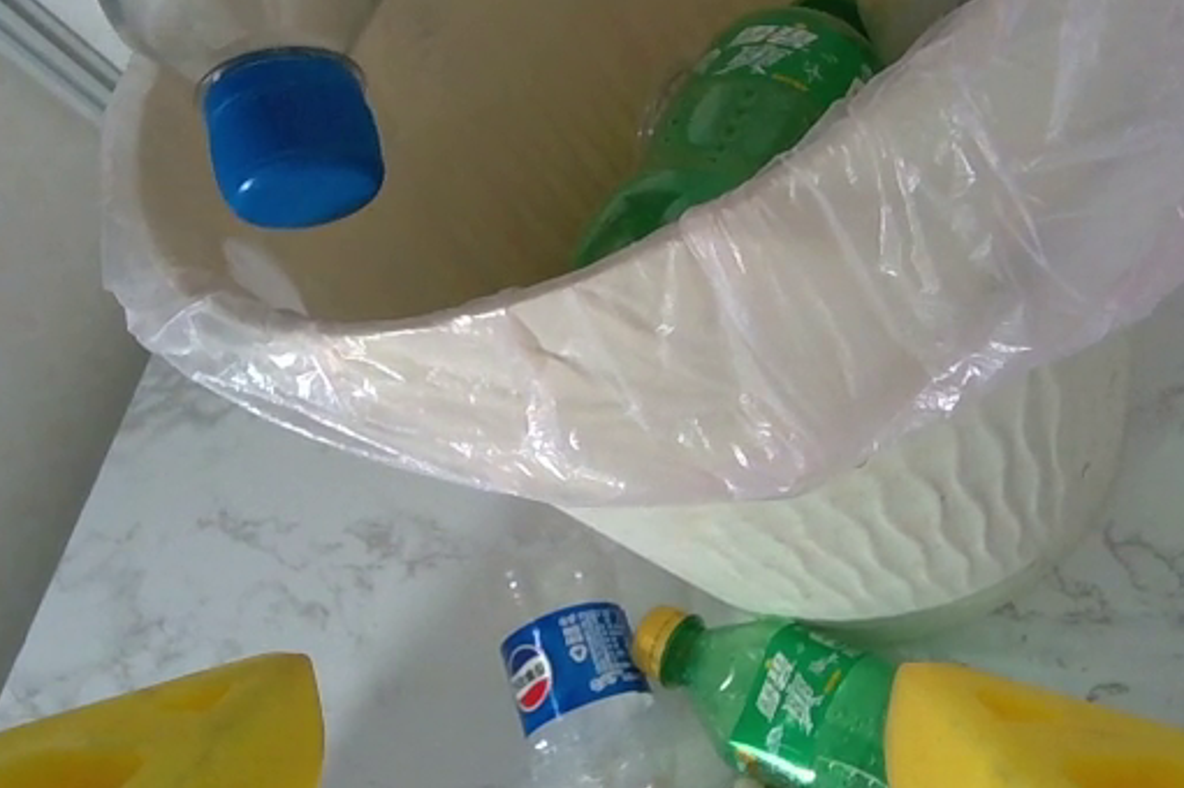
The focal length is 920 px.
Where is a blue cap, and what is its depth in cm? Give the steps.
Position in the image: (293, 133)
Edges: (276, 52), (310, 225)
Span in pixels = sqrt((310 - 276)^2 + (225 - 52)^2) = 176 px
True span ≈ 3.1 cm
Distance = focal length * true span / span in pixels = 920 * 3.1 / 176 = 16.2 cm
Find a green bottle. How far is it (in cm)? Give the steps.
Position in the image: (788, 701)
Edges: (760, 781), (862, 652)
Span in pixels = sqrt((862 - 760)^2 + (781 - 652)^2) = 164 px
True span ≈ 5.9 cm
Distance = focal length * true span / span in pixels = 920 * 5.9 / 164 = 33.1 cm
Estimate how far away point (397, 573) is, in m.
0.519
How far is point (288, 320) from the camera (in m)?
0.167
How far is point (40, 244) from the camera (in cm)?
75.8
